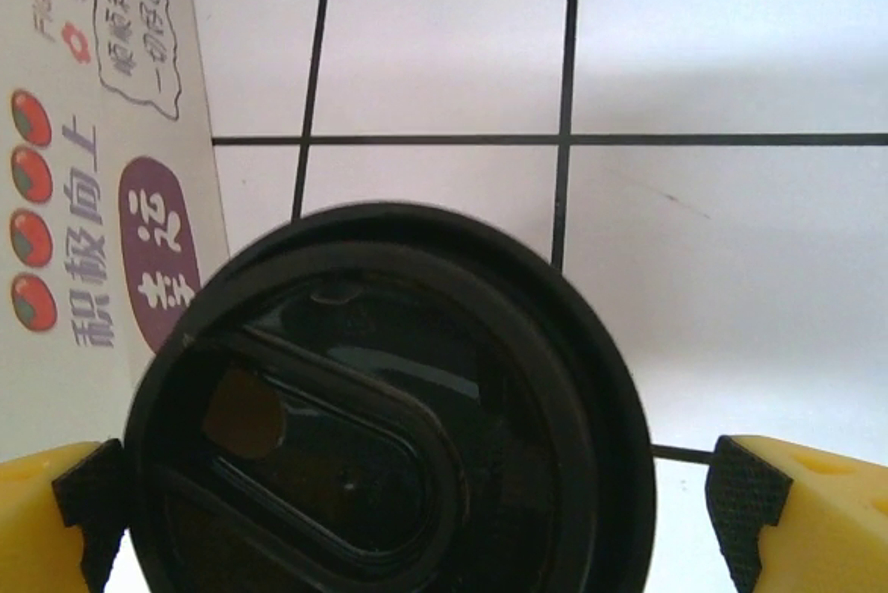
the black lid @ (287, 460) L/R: Left
